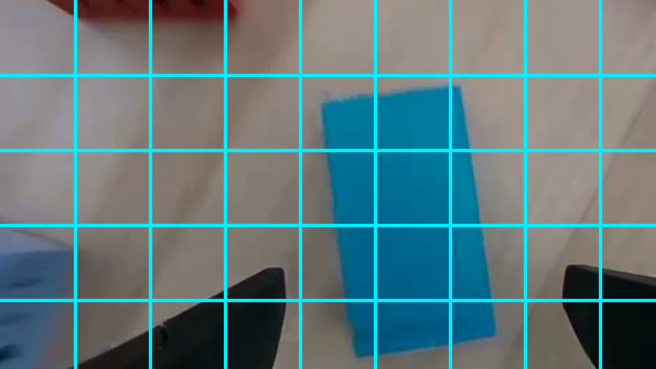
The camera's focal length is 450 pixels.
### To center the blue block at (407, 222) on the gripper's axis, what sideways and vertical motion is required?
Left by 0.2 inches / up by 0.6 inches.

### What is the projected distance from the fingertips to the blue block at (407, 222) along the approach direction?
0.2 inches.

